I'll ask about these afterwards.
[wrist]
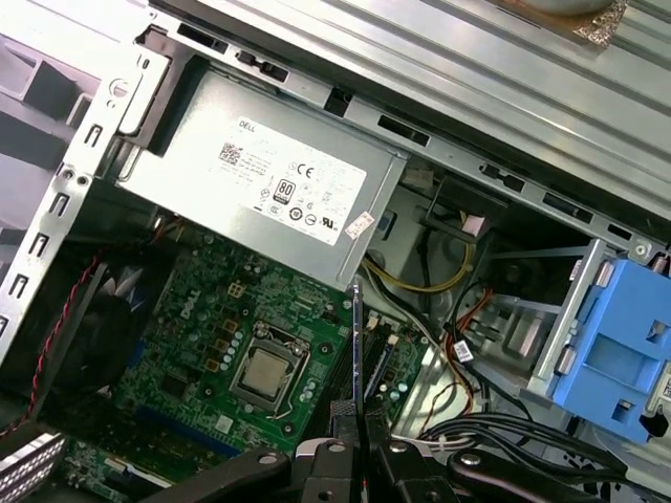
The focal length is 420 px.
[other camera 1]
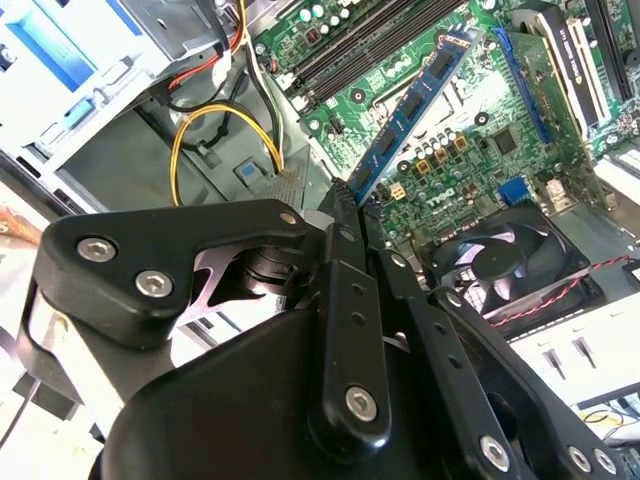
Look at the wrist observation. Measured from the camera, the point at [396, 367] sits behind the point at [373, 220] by 138 millimeters.
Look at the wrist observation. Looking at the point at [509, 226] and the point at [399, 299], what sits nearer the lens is the point at [509, 226].
